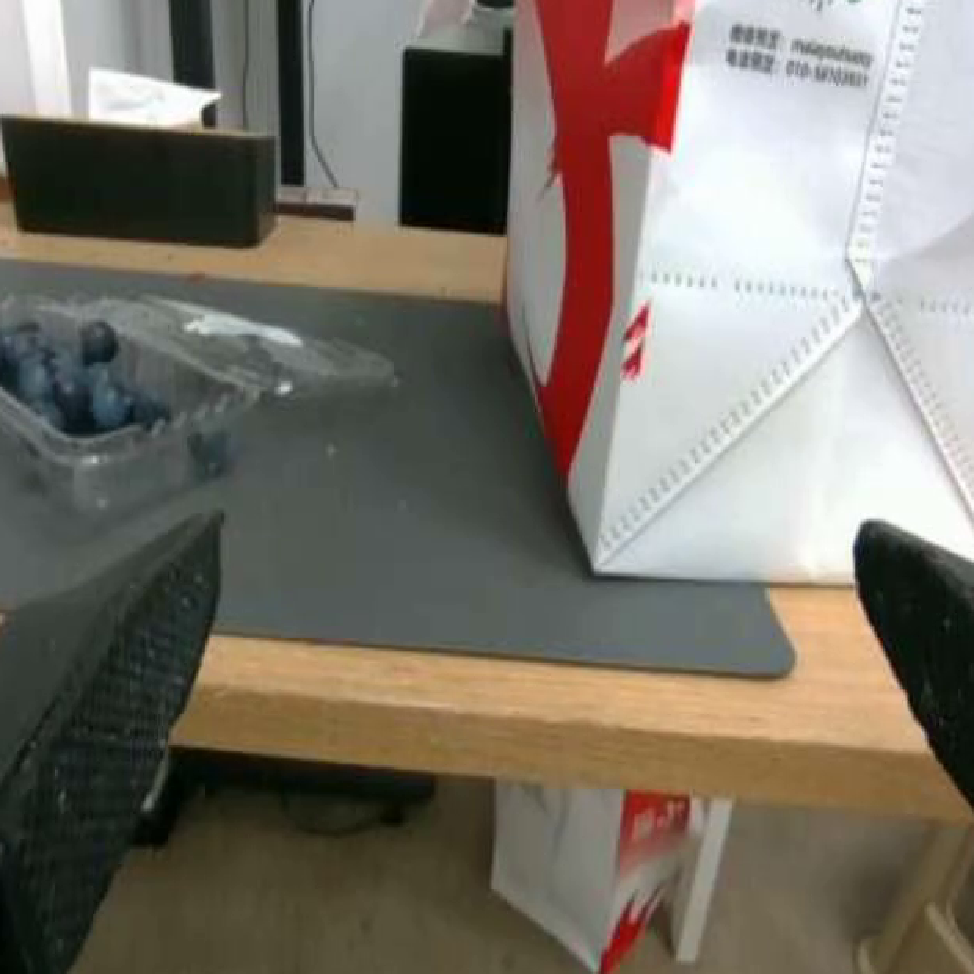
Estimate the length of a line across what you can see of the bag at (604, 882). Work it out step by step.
True size: about 26.7 cm
Opposite edges: (493, 874), (671, 887)
Apparent size = sqrt((671 - 493)^2 + (887 - 874)^2) = 178 px
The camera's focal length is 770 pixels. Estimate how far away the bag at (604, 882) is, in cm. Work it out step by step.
Distance from the camera = focal length * true size / apparent size = 770 * 26.7 / 178 = 115.5 cm
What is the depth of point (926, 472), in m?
0.33
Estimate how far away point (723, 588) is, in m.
0.33
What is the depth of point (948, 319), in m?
0.31
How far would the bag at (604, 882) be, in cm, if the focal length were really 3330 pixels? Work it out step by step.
Distance from the camera = focal length * true size / apparent size = 3330 * 26.7 / 178 = 499.5 cm
